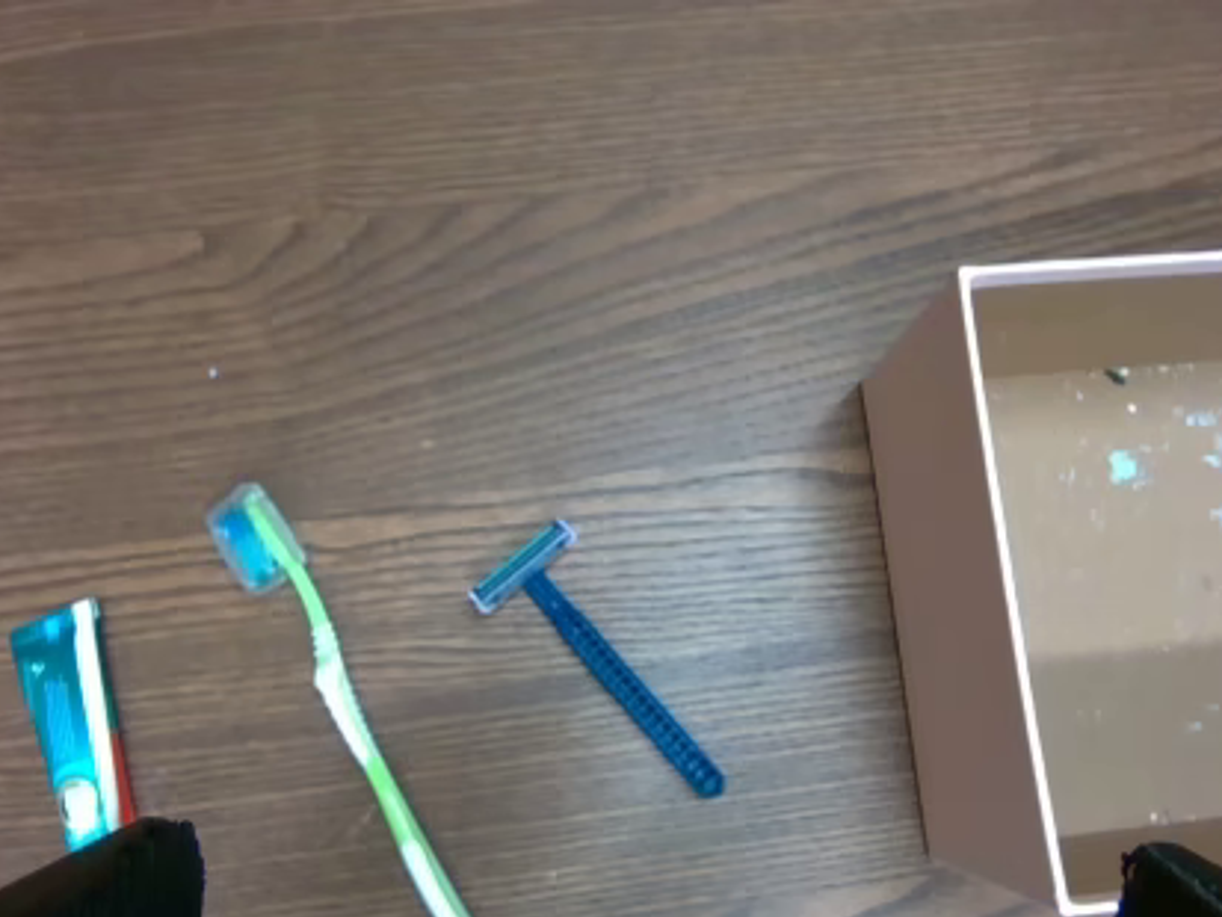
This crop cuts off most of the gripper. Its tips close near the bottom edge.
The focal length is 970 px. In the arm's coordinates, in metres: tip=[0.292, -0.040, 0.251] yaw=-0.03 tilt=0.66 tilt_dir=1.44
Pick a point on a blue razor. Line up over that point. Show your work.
Blue razor: pixel (522, 575)
Spot straight below the gripper: (592, 769)
Gap right in the image ≈ -0.027 m
Gap up in the image ≈ 0.068 m
Image right, in the arm's axes = (cos(yaw), sin(yaw)) = (cos(-0.03), sin(-0.03)) = (1.000, -0.030)
Image up, in the arm's axes = (-sin(yaw), cos(yaw)) = (0.030, 1.000)
Move = gap right × image right + gap up × image up = -0.027 × (1.000, -0.030) + 0.068 × (0.030, 1.000) = (-0.025, 0.069) m
Target = tip + move = (0.292, -0.040) + (-0.025, 0.069) = (0.267, 0.029) m
Length of the move = √((-0.025)² + 0.069²) = 0.073 m
Already lined up (within 0.02 m)? 0.073 ≥ 0.02, so no
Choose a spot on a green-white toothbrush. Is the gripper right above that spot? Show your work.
Green-white toothbrush: pixel (247, 522)
Spot straight below the gripper: (592, 769)
Gap right in the image ≈ -0.127 m
Gap up in the image ≈ 0.086 m
Image right, in the arm's axes = (cos(yaw), sin(yaw)) = (cos(-0.03), sin(-0.03)) = (1.000, -0.030)
Image up, in the arm's axes = (-sin(yaw), cos(yaw)) = (0.030, 1.000)
Move = gap right × image right + gap up × image up = -0.127 × (1.000, -0.030) + 0.086 × (0.030, 1.000) = (-0.124, 0.090) m
Target = tip + move = (0.292, -0.040) + (-0.124, 0.090) = (0.168, 0.050) m
Length of the move = √((-0.124)² + 0.090²) = 0.153 m
Lined up (within 0.02 m)? 0.153 ≥ 0.02, so no
